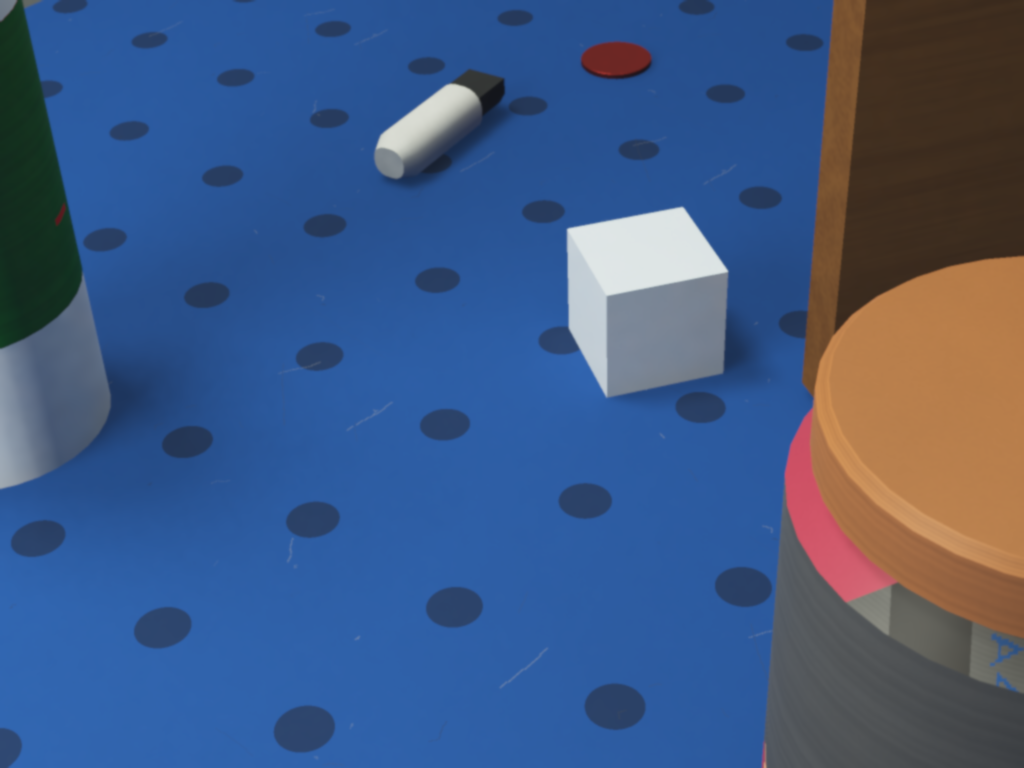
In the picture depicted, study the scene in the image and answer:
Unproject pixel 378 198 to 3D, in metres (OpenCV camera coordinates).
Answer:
(-0.041, -0.056, 0.531)

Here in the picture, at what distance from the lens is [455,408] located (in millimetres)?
448

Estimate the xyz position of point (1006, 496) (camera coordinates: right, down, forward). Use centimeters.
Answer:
(7.0, 1.6, 24.7)

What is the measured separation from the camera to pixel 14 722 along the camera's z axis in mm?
369

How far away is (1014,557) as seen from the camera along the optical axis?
238 millimetres

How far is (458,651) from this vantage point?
38.1 cm

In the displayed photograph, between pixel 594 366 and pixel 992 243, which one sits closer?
pixel 992 243

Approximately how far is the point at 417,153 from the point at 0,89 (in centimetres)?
17.3

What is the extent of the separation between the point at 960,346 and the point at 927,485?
0.114 ft

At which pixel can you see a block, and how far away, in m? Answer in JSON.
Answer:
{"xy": [646, 301], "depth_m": 0.435}

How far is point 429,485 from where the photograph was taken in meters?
0.42

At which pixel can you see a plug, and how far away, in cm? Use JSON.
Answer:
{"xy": [437, 124], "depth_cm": 53.9}

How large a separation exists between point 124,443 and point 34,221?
0.07 metres

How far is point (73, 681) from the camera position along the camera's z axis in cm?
37.8

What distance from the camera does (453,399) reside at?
0.45m

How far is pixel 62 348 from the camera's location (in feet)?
1.39

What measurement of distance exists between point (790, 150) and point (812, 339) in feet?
0.42

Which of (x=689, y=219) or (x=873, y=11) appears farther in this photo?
(x=689, y=219)

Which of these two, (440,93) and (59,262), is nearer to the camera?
(59,262)
